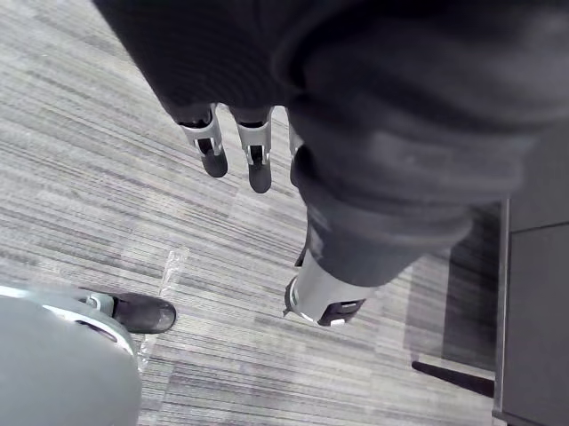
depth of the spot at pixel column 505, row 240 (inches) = 25.3
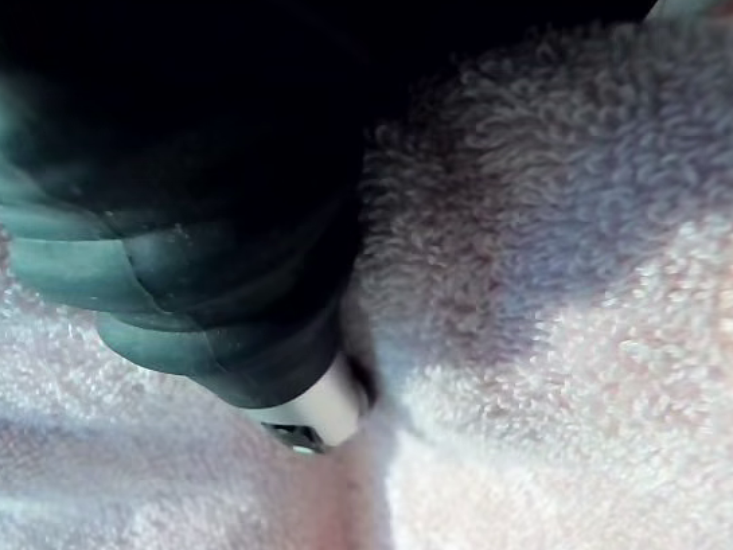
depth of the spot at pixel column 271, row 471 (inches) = 4.3
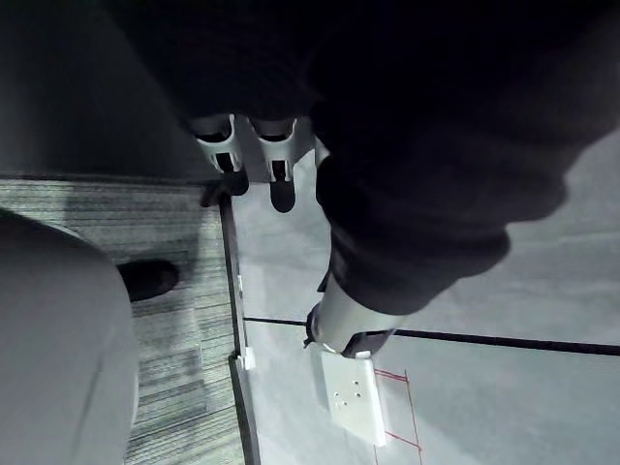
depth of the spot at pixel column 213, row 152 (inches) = 5.6
